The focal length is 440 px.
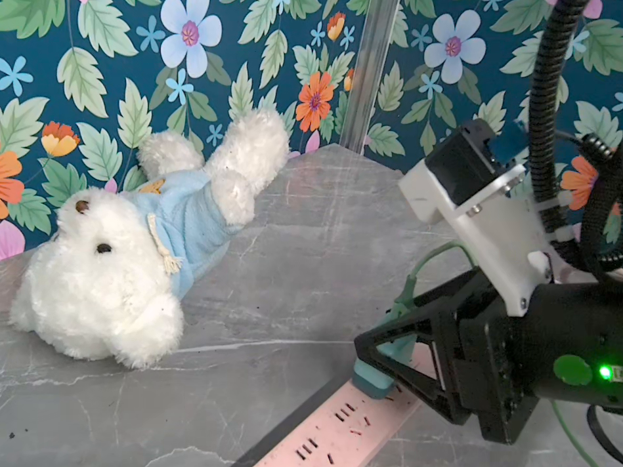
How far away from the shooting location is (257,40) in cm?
59.0

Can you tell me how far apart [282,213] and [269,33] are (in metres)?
0.221

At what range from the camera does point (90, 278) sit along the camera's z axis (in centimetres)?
29.2

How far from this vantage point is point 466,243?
246mm

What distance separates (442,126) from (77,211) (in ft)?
1.894

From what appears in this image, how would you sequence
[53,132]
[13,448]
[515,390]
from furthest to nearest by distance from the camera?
[53,132]
[13,448]
[515,390]

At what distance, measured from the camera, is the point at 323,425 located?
0.977 feet

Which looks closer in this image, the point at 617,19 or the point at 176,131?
the point at 176,131

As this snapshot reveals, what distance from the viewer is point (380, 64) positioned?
761mm

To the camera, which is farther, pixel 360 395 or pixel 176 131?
pixel 176 131

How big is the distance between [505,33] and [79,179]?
0.572 m

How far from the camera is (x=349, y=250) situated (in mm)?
539

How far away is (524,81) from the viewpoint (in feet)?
2.139

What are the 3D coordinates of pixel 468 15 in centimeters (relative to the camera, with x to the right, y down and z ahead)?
(20.6, -27.5, 67.4)

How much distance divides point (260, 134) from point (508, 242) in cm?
27.9

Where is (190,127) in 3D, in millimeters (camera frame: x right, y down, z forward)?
(-160, -125, 561)

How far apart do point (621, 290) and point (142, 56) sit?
1.520ft

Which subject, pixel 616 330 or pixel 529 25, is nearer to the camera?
pixel 616 330

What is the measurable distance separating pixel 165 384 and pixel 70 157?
0.877 feet

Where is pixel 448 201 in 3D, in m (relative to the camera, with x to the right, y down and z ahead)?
(0.069, -0.014, 0.246)

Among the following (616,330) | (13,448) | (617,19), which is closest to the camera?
(616,330)

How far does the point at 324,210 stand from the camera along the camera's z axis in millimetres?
610

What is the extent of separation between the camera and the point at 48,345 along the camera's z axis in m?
0.337
